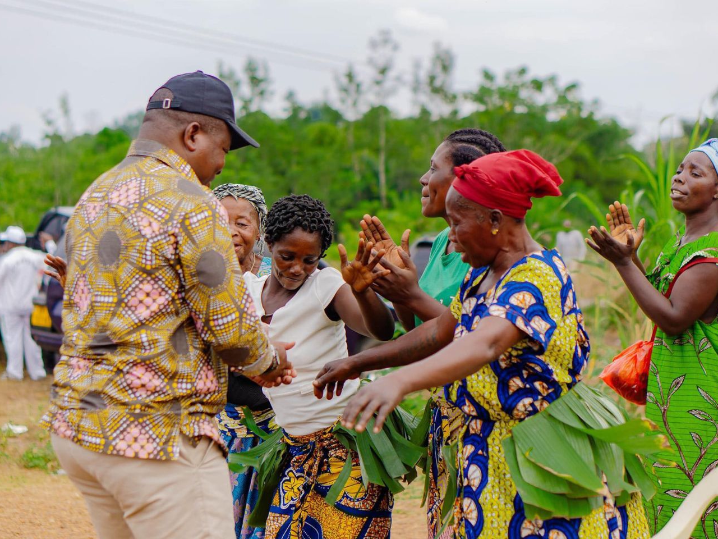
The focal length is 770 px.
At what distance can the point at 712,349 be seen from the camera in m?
3.18

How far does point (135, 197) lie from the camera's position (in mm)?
2219

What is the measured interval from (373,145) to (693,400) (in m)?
25.3

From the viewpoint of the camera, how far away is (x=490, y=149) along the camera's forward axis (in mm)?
3138

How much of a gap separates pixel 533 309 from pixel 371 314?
0.91 m

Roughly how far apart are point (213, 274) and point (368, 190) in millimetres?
25284

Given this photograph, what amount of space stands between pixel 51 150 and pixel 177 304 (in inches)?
832

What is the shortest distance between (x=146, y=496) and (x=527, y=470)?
3.66ft

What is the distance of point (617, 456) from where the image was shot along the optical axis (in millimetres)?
2442

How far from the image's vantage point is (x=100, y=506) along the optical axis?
2404mm

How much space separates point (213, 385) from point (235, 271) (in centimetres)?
36

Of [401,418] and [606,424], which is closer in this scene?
[606,424]

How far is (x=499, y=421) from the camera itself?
2.44m

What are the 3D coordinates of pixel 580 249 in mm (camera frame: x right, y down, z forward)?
(4967, -458, 17285)

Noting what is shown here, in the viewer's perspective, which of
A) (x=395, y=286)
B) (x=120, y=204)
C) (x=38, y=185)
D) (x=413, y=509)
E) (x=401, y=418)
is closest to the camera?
(x=120, y=204)

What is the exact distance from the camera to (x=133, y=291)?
2.19 m

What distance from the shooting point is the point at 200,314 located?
2.25 meters

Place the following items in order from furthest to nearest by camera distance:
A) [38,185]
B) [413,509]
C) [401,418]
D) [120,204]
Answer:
[38,185] > [413,509] > [401,418] > [120,204]

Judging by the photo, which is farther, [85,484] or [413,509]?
[413,509]

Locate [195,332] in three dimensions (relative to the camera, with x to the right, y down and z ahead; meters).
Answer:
(-0.49, 0.19, 2.31)

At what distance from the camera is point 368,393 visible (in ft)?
6.45

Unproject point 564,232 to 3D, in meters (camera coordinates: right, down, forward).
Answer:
(4.65, -0.85, 17.51)
